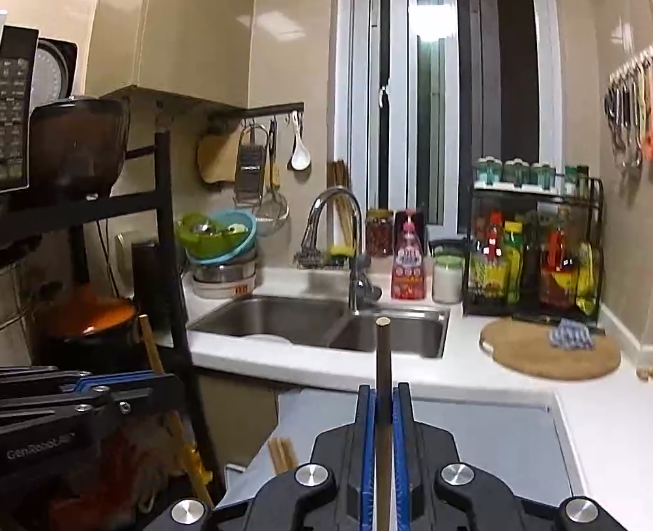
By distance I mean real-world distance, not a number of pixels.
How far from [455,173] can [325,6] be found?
29.91 inches

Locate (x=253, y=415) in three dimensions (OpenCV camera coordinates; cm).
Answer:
(-18.0, 35.1, 89.5)

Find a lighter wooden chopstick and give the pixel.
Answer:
(381, 350)

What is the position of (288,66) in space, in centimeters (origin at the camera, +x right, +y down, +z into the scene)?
(-15.2, -70.0, 128.9)

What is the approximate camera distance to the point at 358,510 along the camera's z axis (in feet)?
0.225

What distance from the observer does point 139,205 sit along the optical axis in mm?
731

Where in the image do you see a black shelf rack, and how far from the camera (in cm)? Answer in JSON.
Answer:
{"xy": [172, 278], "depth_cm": 84.3}

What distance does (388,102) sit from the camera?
1315mm

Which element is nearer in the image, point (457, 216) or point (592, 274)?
point (592, 274)

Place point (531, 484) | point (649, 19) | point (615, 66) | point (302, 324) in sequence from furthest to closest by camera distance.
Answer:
1. point (302, 324)
2. point (615, 66)
3. point (649, 19)
4. point (531, 484)

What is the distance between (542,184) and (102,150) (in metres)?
1.066

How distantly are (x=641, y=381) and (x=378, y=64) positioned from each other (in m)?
1.278

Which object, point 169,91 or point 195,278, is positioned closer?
point 169,91

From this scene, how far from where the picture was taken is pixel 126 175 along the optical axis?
1.099 m

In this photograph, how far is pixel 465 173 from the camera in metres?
1.253

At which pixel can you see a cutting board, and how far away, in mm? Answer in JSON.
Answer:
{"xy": [546, 356], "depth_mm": 751}

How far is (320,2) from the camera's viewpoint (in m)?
1.208

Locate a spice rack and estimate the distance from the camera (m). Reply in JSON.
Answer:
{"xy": [533, 258], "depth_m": 1.049}

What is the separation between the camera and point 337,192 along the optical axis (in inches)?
42.16

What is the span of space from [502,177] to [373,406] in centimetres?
107.0

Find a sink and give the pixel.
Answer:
[325,326]

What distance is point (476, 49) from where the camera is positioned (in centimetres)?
115.2
